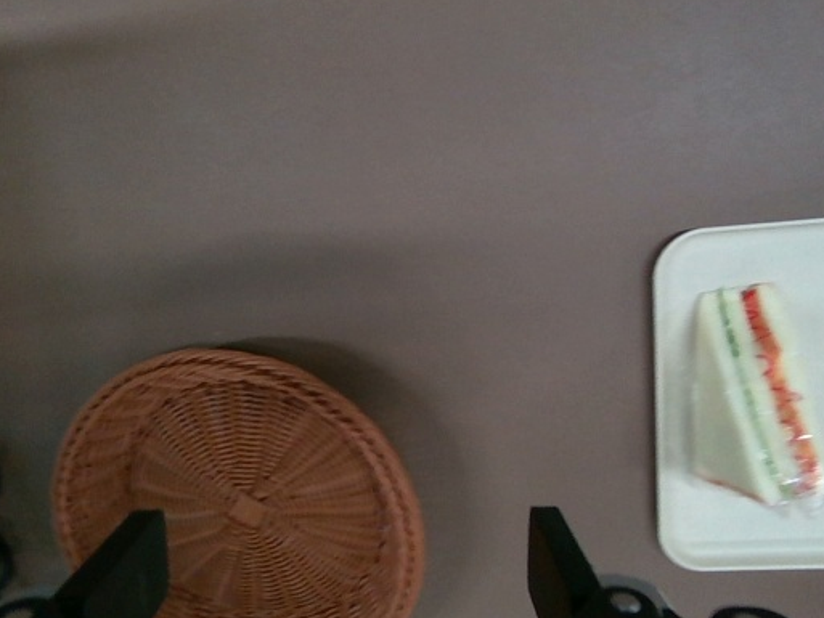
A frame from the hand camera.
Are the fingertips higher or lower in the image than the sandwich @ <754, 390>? lower
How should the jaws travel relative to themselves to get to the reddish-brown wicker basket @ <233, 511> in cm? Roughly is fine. left by 15 / down by 17 / forward by 33
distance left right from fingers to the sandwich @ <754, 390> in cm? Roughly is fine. right by 22
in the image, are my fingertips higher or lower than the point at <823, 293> lower
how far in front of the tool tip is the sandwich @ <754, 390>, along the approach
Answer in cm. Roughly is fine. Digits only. 23
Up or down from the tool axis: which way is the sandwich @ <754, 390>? down
